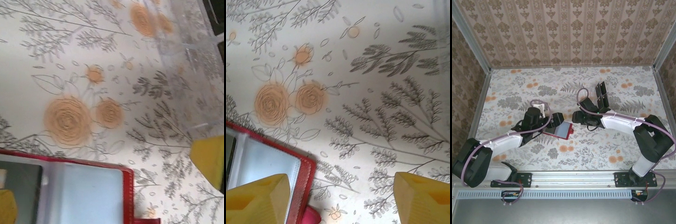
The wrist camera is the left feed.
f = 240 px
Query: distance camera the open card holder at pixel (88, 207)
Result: roughly 176 mm
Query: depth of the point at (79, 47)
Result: roughly 224 mm
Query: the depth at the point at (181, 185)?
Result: roughly 252 mm
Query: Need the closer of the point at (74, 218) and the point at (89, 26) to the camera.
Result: the point at (74, 218)
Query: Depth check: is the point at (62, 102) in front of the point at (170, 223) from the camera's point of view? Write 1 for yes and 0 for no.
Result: 1
